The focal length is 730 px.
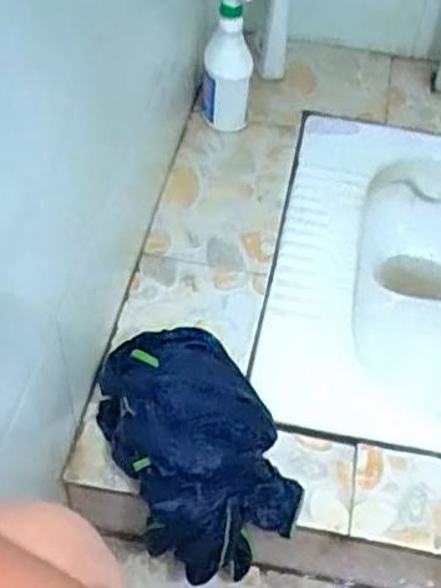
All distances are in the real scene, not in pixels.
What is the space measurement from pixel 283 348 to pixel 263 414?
15.3 centimetres

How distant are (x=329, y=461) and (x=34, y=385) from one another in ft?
0.96

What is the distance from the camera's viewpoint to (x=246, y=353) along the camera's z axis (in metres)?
0.77

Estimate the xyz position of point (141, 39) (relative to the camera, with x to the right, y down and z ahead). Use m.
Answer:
(-0.080, -0.256, 0.738)

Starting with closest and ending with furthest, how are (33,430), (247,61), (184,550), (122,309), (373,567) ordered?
(33,430) → (184,550) → (373,567) → (122,309) → (247,61)

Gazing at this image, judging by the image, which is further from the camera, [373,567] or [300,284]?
[300,284]

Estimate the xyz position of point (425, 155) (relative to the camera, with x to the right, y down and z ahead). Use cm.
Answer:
(29.2, -19.8, 104.1)

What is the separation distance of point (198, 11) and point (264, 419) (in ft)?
1.89

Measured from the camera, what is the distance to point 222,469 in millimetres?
606

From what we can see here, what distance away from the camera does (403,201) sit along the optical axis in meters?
1.03

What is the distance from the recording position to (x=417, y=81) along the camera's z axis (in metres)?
1.14

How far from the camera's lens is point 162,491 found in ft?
2.02

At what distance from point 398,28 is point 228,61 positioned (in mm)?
340

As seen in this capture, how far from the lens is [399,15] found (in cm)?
112.9

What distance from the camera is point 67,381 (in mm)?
671

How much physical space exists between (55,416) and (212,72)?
54.9cm

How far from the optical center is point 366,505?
67.3 centimetres

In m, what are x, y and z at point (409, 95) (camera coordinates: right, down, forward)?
(0.290, -0.305, 1.120)

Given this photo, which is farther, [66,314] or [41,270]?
[66,314]

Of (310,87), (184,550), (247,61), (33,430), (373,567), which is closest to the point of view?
(33,430)

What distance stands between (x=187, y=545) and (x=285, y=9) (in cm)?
75.6

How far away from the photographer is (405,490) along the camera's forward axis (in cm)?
68.3

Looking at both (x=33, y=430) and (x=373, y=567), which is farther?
(x=373, y=567)
